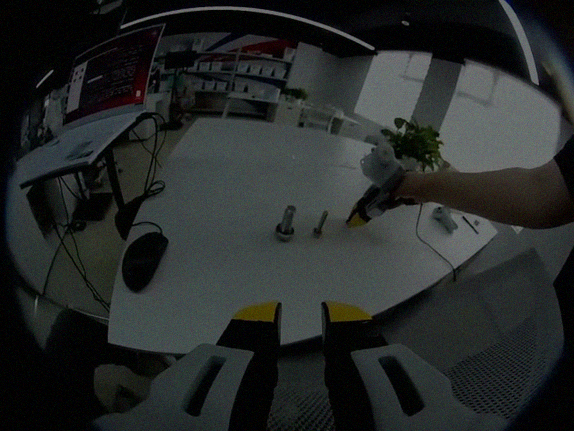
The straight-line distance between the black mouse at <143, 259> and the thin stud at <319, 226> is 332 mm.
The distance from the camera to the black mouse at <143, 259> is 217 mm.
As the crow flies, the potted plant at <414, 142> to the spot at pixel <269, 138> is 804 mm.
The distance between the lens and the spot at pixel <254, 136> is 819 mm.
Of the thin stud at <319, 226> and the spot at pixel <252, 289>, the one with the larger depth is the thin stud at <319, 226>.
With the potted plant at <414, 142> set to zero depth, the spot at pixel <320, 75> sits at 3609 mm.
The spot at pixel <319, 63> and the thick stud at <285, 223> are 6038 mm apart.
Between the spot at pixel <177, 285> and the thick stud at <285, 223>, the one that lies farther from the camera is the thick stud at <285, 223>.
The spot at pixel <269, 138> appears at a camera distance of 835 mm.
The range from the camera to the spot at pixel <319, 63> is 4222 mm.
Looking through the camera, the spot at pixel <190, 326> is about 192 mm away.
